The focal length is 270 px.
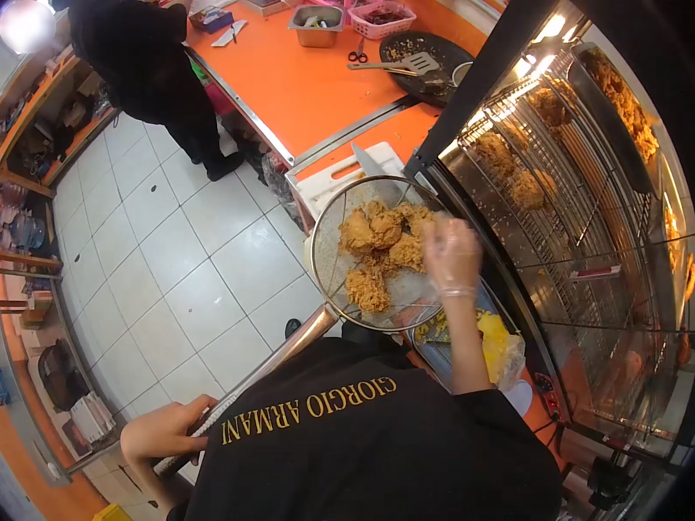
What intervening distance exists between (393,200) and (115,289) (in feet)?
6.032

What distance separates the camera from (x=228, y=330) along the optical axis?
4.433 feet

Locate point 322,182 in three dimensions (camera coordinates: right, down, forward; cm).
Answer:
(-5.4, -17.2, 57.2)

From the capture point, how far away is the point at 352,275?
0.496 m

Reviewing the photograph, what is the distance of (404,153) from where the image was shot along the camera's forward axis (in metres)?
0.614

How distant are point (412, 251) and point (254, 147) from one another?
1223 millimetres

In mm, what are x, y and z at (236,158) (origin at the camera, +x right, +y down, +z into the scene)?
(-658, -617, 1415)

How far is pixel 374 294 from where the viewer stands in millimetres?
466

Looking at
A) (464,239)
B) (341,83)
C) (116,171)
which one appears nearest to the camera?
(464,239)

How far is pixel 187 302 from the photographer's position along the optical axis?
1341 mm

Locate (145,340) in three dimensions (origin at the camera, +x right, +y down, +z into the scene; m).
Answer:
(-1.259, 0.507, 1.266)

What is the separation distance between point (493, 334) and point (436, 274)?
30.0 cm

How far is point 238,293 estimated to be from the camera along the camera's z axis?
1386 mm

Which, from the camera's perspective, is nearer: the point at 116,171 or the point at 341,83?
the point at 341,83

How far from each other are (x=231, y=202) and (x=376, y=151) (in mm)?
1148

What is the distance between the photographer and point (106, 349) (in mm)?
1204

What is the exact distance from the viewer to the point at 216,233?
1.427 meters

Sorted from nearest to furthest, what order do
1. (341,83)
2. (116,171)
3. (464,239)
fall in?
1. (464,239)
2. (341,83)
3. (116,171)

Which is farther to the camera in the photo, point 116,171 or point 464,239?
point 116,171

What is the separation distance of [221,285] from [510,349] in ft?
4.619

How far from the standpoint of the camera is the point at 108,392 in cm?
112.2

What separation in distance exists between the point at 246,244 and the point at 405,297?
1.149 metres
